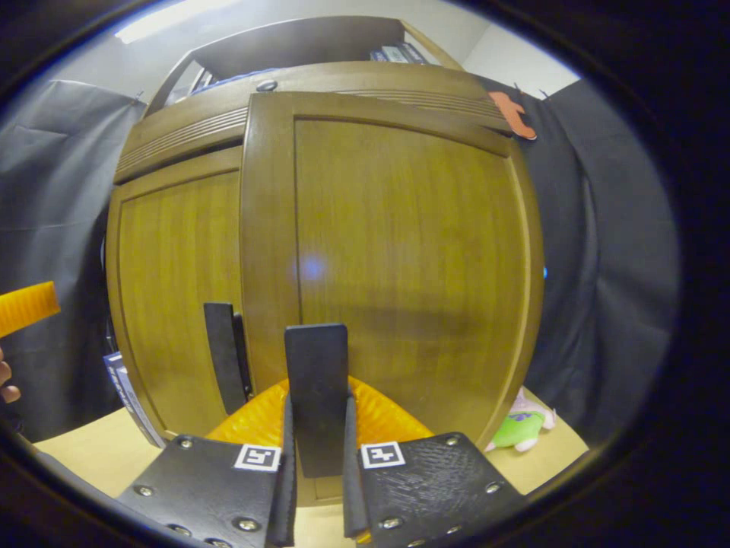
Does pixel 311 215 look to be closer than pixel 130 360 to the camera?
Yes

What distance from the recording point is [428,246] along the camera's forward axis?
0.598 feet

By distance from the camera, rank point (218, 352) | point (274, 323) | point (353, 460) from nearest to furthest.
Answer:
point (353, 460) → point (274, 323) → point (218, 352)

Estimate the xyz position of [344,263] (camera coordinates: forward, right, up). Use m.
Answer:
(0.165, -0.014, 0.008)

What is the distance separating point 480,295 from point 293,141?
0.21 m

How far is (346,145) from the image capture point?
0.16m

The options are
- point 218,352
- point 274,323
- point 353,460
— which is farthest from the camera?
point 218,352

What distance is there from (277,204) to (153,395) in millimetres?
383

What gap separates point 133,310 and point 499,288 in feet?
1.42

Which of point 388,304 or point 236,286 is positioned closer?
point 388,304

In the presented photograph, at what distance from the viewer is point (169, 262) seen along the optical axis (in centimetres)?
21.1

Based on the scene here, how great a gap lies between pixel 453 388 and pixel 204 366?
275mm

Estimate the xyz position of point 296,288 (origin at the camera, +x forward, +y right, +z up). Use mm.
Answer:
(153, -44, -10)

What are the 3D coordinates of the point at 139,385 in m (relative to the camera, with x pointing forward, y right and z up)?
(0.218, -0.342, -0.204)

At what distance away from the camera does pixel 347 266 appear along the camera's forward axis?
0.17 meters

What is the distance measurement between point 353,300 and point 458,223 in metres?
0.11

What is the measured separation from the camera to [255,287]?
0.474ft

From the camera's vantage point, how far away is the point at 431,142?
179mm

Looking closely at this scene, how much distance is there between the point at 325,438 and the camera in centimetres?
10.9

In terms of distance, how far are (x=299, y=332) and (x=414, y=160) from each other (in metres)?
0.17

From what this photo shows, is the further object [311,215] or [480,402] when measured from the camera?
[480,402]

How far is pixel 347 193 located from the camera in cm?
16.2

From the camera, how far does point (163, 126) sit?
18.8 cm
